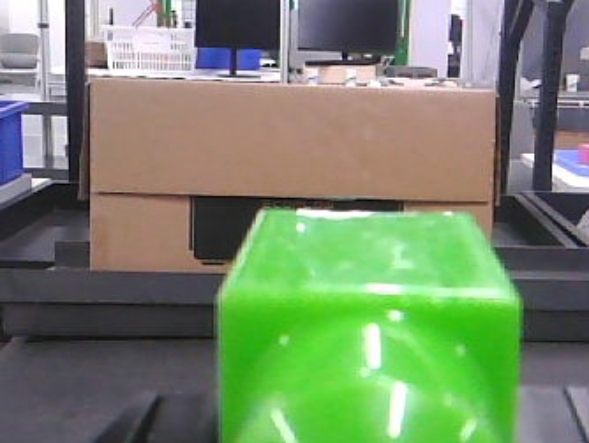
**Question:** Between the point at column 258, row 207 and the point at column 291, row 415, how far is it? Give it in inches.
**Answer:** 36.8

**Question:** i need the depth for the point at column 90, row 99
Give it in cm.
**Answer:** 97.9

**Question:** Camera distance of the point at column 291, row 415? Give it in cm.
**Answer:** 8.2

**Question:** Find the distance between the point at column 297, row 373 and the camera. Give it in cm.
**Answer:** 8.5

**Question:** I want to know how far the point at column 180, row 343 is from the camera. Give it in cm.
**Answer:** 101.4

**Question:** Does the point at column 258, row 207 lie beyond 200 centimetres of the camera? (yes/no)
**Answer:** No.

